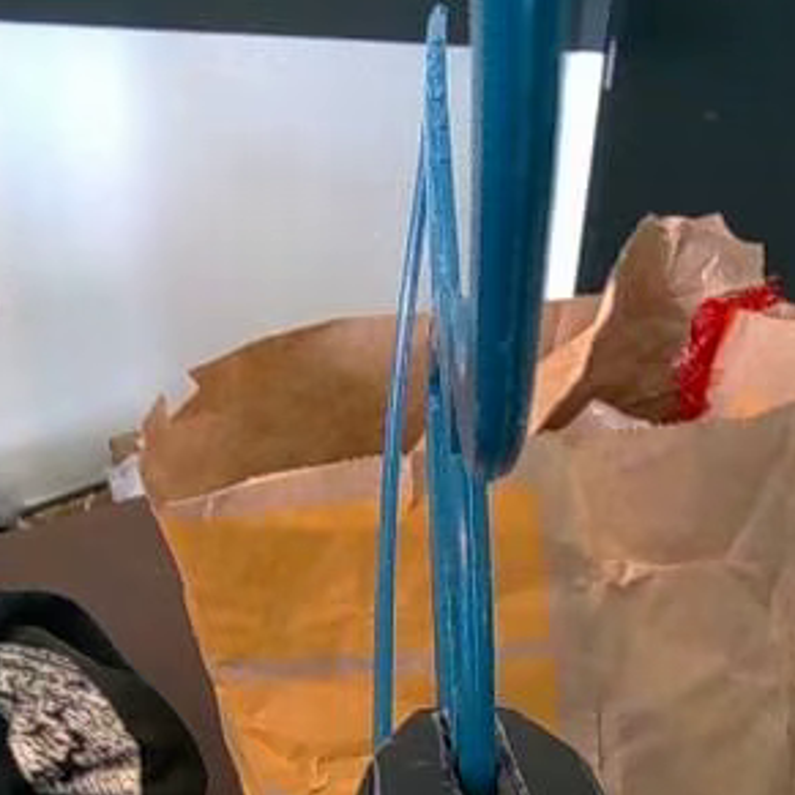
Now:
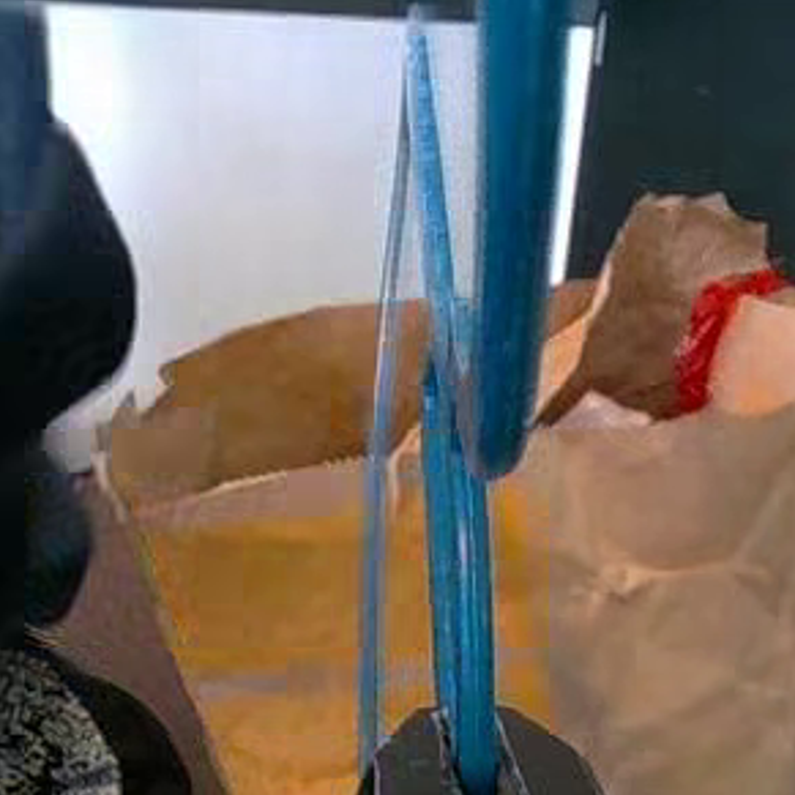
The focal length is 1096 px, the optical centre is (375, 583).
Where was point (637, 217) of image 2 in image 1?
[640, 236]
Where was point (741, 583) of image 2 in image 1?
[735, 577]
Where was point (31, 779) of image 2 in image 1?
[55, 764]
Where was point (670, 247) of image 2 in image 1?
[671, 264]
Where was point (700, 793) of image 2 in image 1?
[696, 775]
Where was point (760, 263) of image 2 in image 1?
[756, 280]
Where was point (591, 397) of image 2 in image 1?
[595, 405]
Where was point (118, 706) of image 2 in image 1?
[138, 695]
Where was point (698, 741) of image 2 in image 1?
[693, 725]
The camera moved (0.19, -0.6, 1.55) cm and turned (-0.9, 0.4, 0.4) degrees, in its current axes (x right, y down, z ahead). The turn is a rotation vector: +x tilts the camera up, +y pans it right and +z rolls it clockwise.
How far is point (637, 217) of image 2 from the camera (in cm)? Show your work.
In image 1: (640, 236)
Lens distortion: small
With the camera's turn undone = (640, 236) rotated by (0.9, -0.4, -0.4) degrees = (631, 216)
Parallax in x = 631 - 637 = -6 px, too small to triangulate
Depth: about 31.6 cm
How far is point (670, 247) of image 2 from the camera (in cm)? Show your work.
In image 1: (671, 264)
Lens distortion: small
With the camera's turn undone = (671, 264) rotated by (0.9, -0.4, -0.4) degrees = (662, 244)
Parallax in x = 662 - 670 = -8 px, too small to triangulate
Depth: about 32.1 cm
